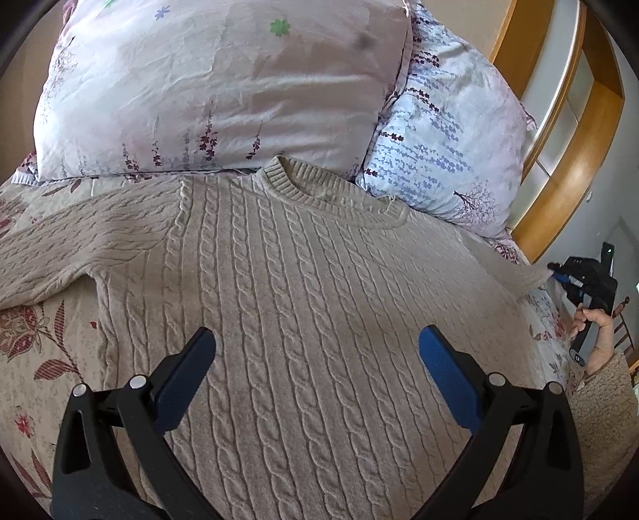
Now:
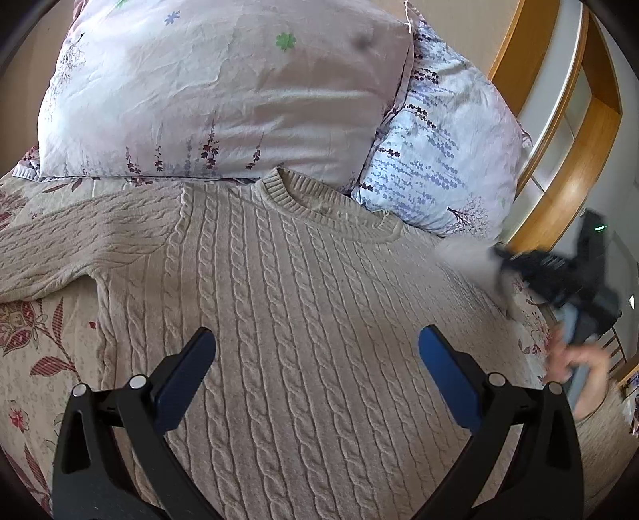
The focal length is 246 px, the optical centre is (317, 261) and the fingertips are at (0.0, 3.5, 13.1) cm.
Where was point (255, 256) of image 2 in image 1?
[258, 246]
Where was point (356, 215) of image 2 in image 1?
[361, 201]
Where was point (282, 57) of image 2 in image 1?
[277, 44]
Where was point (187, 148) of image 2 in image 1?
[184, 140]
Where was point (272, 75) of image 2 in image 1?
[268, 62]
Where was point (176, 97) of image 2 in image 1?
[171, 90]
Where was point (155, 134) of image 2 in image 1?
[151, 128]
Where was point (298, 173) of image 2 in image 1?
[300, 160]
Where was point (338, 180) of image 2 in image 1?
[341, 166]
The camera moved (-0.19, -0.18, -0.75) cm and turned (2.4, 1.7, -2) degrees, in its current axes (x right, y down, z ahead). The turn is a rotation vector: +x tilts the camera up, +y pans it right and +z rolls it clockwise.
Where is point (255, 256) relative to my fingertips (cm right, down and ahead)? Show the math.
Same point in image 1: (258, 246)
Lens distortion: small
Without the rotation = (258, 246) rotated by (-2.4, -1.7, 2) degrees = (251, 254)
Parallax in x = 251 - 255 = -4 px, too small to triangulate
Depth by eye ≈ 22.2 cm
Right of the camera ≈ -5.8 cm
Down from the camera ≈ -0.4 cm
From the fingertips = (right, down, depth) - fingertips = (-5.8, -0.4, 22.2) - (0.0, 3.5, 13.1) = (-5.8, -3.9, 9.1) cm
Between the fingers? no
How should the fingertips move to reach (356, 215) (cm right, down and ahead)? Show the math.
Same point in image 1: (361, 201)
Lens distortion: small
Without the rotation = (361, 201) rotated by (-2.4, -1.7, 2) degrees = (355, 213)
Parallax in y = 213 - 215 = -2 px, too small to triangulate
Depth by eye ≈ 35.0 cm
Right of the camera ≈ 5.5 cm
Down from the camera ≈ -6.7 cm
From the fingertips = (right, down, depth) - fingertips = (5.5, -6.7, 35.0) - (0.0, 3.5, 13.1) = (5.5, -10.2, 21.9) cm
Between the fingers? no
